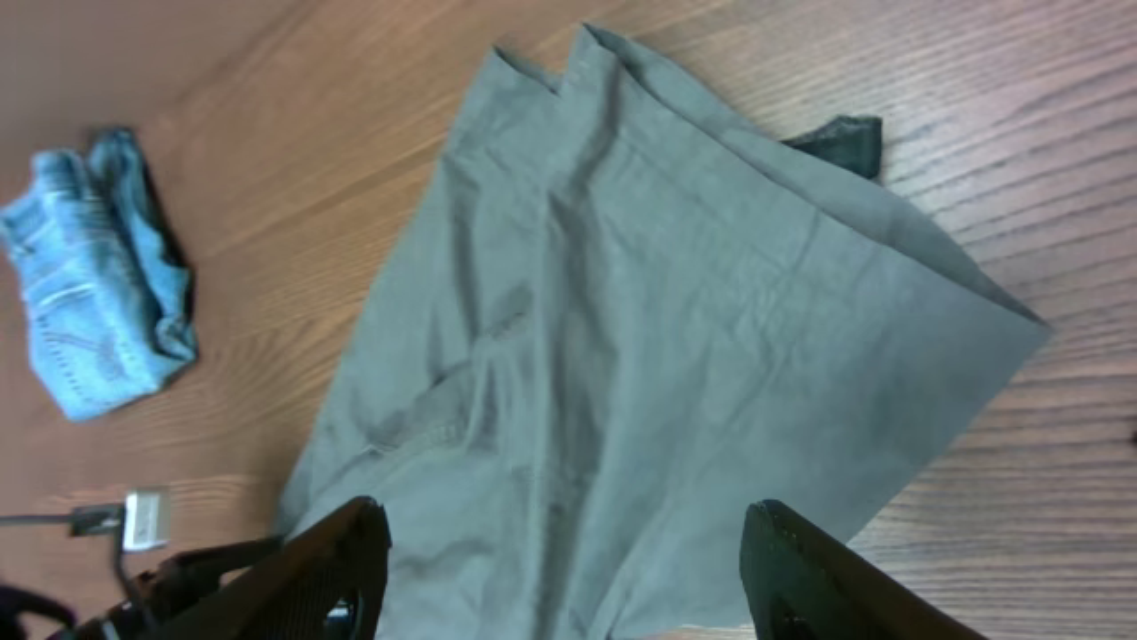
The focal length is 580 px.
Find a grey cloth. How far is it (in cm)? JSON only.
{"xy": [681, 331], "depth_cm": 32.7}
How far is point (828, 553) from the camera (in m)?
0.071
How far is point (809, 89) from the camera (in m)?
0.287
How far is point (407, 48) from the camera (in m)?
0.414
